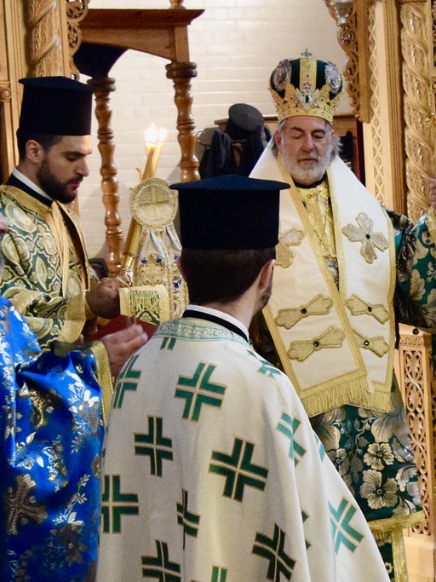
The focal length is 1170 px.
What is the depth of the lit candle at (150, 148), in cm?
515.6
